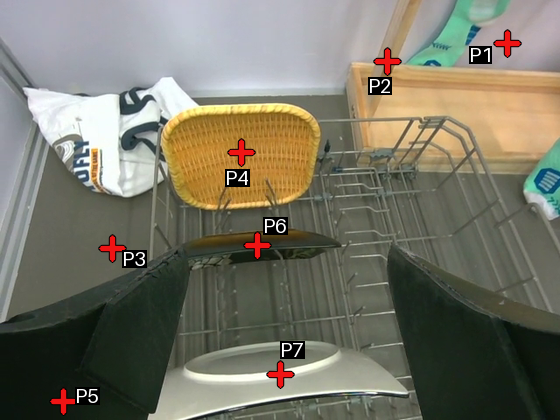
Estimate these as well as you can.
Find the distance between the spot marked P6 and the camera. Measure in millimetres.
342
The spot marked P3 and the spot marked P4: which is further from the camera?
spot marked P3
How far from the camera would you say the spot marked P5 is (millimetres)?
71
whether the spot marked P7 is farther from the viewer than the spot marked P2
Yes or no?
no
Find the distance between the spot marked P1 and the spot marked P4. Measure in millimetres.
648
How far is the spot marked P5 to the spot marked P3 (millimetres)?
538
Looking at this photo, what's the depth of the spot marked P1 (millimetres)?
713
